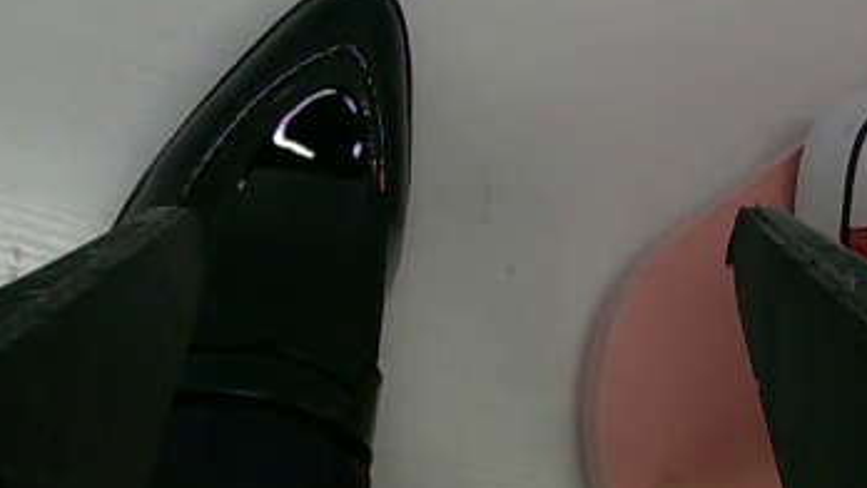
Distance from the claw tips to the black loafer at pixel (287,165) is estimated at 7 in.
